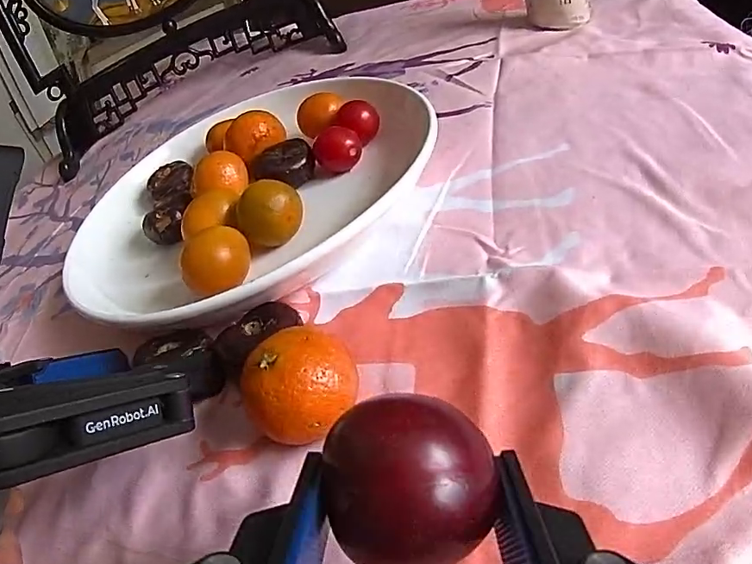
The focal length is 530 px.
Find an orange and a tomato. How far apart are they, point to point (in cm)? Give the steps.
Orange: at (300, 379), depth: about 18.1 cm
Tomato: at (338, 145), depth: about 30.5 cm
Offset across the image: about 12.9 cm
Depth offset = 30.5 - 18.1 = 12.4 cm
Straight-line distance = sqrt(offset across the image^2 + depth offset^2) = sqrt(12.9^2 + 12.4^2) = 17.9 cm
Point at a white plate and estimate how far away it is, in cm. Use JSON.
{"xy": [118, 278], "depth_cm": 30.2}
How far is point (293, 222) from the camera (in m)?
0.270
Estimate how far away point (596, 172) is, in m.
0.265
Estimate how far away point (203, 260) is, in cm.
24.4
